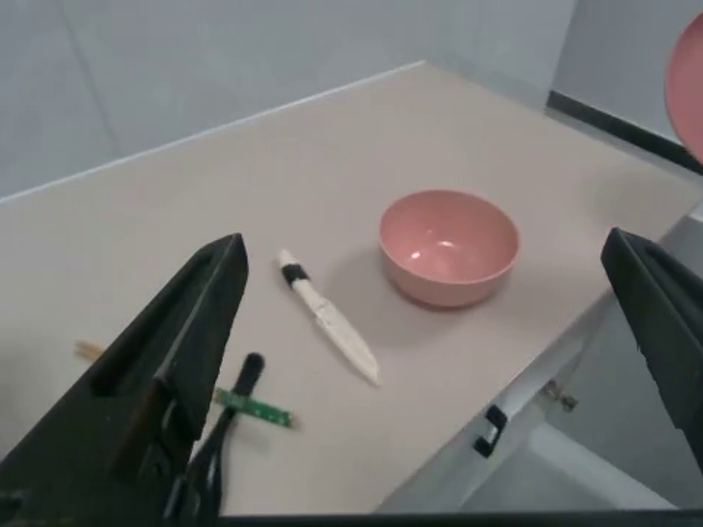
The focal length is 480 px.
- From this vantage point, how far off is point x=148, y=415? Use cm.
= 7.8
- please estimate depth for point x=16, y=312
Use cm.
= 50.2
- Please verify whether the lens is less than 25 cm from point x=293, y=489.
= no
